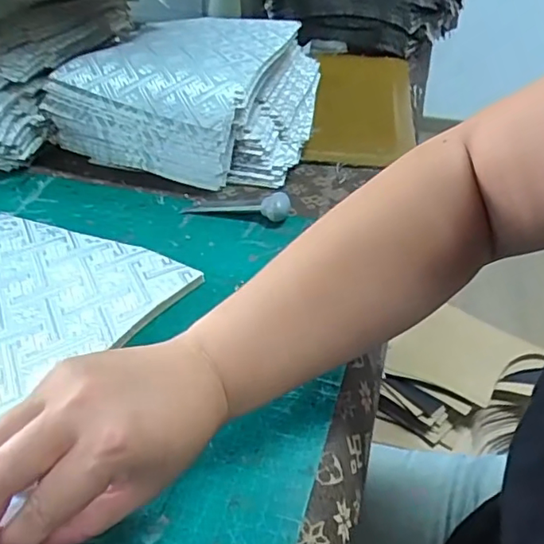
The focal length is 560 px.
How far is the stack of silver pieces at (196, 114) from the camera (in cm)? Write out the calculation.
Endpoints: (41, 101), (314, 114)
Real size ≈ 32.2 cm
Apparent size = √((314 - 41)² + (114 - 101)²) = 273 px
Distance from the camera = focal length × real size / apparent size = 560 × 32.2 / 273 = 66.1 cm
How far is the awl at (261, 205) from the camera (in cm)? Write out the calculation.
Endpoints: (182, 212), (288, 196)
Real size ≈ 10.1 cm
Apparent size = √((288 - 182)² + (212 - 196)²) = 107 px
Distance from the camera = focal length × real size / apparent size = 560 × 10.1 / 107 = 52.9 cm
